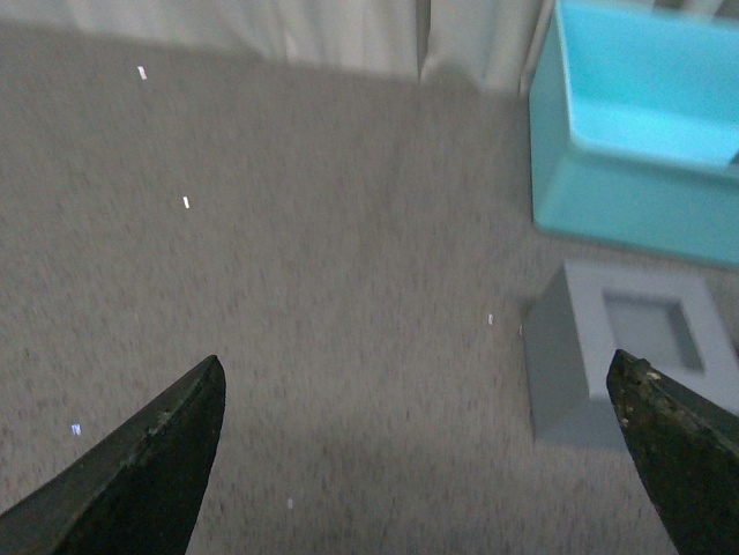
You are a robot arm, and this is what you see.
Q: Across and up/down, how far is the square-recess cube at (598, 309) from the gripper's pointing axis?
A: You'd move 4.9 inches to the right and 3.1 inches down.
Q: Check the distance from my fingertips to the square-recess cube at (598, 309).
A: Close to 8.1 inches.
